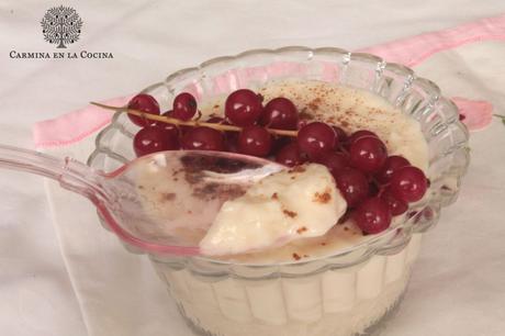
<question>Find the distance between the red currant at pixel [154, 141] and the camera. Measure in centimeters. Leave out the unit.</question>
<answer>29.1</answer>
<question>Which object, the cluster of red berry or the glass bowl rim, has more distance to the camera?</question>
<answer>glass bowl rim</answer>
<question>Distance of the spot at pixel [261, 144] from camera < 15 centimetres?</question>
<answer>no</answer>
